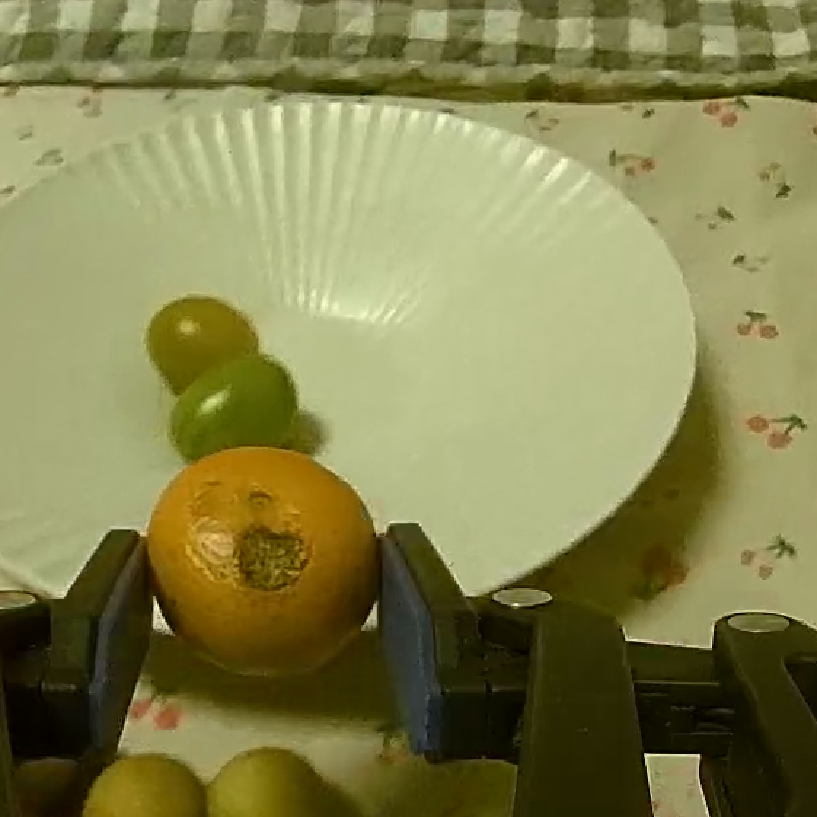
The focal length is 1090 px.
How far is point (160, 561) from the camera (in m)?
0.131
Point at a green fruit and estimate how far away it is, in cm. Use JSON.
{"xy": [239, 405], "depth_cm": 28.1}
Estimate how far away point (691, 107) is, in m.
0.396
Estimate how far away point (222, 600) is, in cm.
12.6
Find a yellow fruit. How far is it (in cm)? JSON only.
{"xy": [264, 557], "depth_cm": 12.8}
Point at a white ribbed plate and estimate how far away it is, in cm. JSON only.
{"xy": [482, 326], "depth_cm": 31.3}
